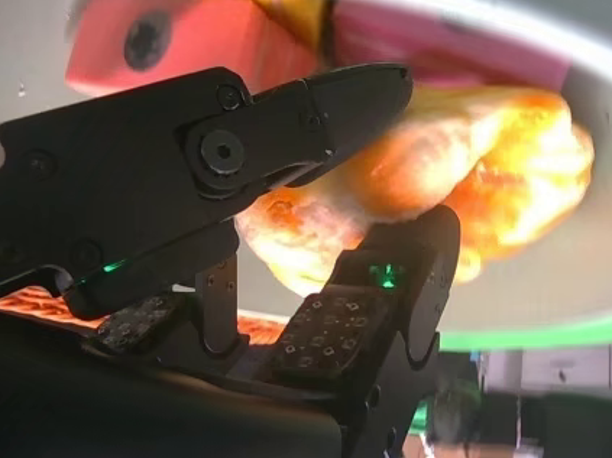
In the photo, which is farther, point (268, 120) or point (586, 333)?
point (586, 333)

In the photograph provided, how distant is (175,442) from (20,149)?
3.8 cm

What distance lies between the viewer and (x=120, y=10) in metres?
0.15

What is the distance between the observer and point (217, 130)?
8.1 cm

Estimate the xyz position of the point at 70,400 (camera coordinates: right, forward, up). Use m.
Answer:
(-0.022, 0.054, -0.016)

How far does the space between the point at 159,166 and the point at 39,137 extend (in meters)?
0.01

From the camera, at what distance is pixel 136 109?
76mm

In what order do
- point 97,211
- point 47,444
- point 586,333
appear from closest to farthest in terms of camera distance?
point 47,444, point 97,211, point 586,333

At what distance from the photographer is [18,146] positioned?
6.9 cm

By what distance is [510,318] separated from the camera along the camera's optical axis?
0.20 m

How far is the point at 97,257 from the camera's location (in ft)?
0.24

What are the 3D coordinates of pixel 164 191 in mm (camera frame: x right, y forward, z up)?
(-19, 79, 5)

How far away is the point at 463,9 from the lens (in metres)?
0.06

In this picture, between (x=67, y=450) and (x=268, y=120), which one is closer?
(x=67, y=450)

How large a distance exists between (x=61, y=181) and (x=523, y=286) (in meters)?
0.17

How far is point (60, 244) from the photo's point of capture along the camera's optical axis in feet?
0.23

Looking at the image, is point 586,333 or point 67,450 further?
point 586,333

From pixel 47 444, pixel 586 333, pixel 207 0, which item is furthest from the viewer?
pixel 586 333

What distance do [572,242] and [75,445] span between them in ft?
0.55

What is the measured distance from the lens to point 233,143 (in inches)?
3.25

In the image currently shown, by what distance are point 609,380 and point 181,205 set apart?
2088 mm

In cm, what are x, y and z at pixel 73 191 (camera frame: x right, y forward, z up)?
(-2.8, 7.2, 0.4)
